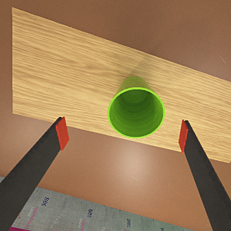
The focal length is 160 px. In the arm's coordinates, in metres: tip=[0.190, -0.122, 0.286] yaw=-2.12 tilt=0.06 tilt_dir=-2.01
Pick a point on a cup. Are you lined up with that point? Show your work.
Cup: at (135, 109)
Where the gripper would land: (126, 70)
Error right in the image ~ 0.020 m
Error up in the image ~ -0.076 m
Image right, in the arm's axes = (cos(yaw), sin(yaw)) = (cos(-2.12), sin(-2.12)) = (-0.522, -0.853)
Image up, in the arm's axes = (-sin(yaw), cos(yaw)) = (0.853, -0.522)
Move = error right * image right + error up * image up = 0.020 * (-0.522, -0.853) + (-0.076) * (0.853, -0.522) = (-0.075, 0.023) m
Target = tip + move = (0.190, -0.122) + (-0.075, 0.023) = (0.115, -0.099) m
Distance to move = sqrt((-0.075)**2 + 0.023**2) = 0.078 m
Lined up (within 0.02 m)? 0.078 >= 0.02, so no
